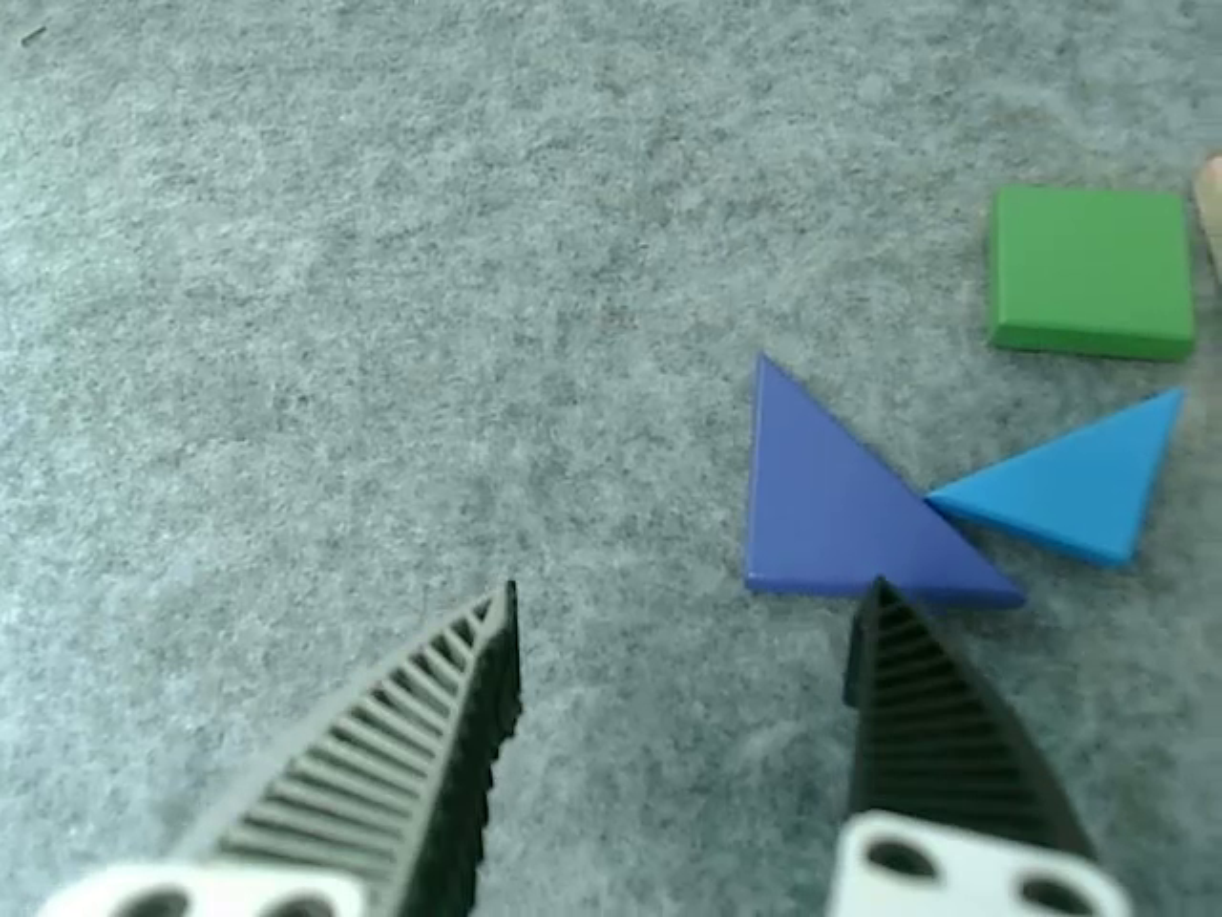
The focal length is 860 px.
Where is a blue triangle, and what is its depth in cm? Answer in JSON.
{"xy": [837, 524], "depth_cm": 13.9}
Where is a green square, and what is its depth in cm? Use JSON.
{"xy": [1093, 277], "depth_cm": 14.6}
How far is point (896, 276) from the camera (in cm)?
16.4
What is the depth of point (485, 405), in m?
0.169
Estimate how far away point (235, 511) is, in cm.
17.4
